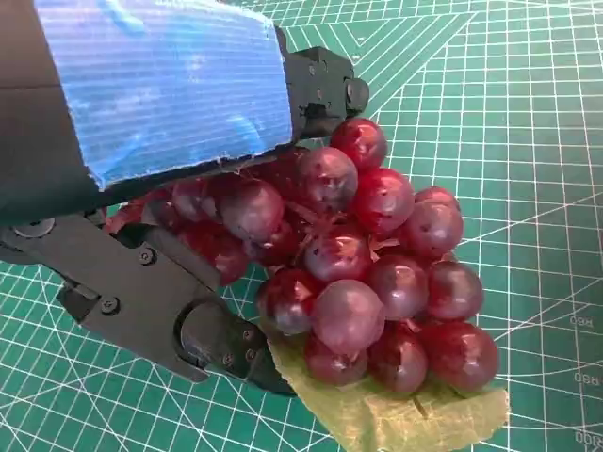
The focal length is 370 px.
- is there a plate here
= No.
